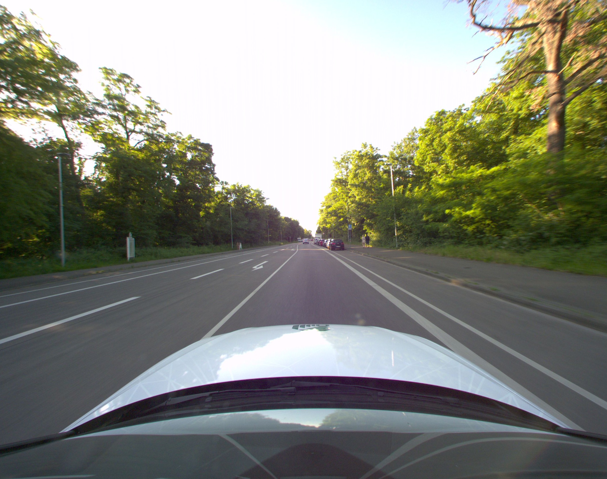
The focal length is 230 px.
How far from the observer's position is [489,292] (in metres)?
6.10

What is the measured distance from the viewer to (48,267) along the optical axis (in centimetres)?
1554

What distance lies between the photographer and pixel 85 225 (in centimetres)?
2437

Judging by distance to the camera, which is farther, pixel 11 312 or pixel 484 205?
pixel 484 205

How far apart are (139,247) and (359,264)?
1096 inches

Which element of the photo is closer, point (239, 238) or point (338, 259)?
point (338, 259)

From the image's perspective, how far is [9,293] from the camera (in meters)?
9.34

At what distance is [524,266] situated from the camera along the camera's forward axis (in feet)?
28.1

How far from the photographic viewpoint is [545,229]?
9.59m

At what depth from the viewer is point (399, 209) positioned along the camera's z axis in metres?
22.8

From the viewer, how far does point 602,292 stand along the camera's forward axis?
16.6 ft

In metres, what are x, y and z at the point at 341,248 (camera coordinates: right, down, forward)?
(4.40, 1.29, 29.39)

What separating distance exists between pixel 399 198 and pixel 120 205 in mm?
31468

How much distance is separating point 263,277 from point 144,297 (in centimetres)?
411

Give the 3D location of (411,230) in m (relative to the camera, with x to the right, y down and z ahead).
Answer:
(9.39, -0.71, 20.62)

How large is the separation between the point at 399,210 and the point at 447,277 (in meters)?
15.3

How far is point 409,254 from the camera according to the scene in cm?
1610

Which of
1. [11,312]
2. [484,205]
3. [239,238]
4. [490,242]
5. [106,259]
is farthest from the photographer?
[239,238]

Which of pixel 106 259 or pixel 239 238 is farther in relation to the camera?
pixel 239 238

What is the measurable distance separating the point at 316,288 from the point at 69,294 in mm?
8329

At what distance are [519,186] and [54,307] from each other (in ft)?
57.6

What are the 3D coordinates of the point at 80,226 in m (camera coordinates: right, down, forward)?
(-21.00, -1.11, 20.98)

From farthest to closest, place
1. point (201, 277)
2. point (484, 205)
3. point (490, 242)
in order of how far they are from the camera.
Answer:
point (490, 242) > point (484, 205) > point (201, 277)
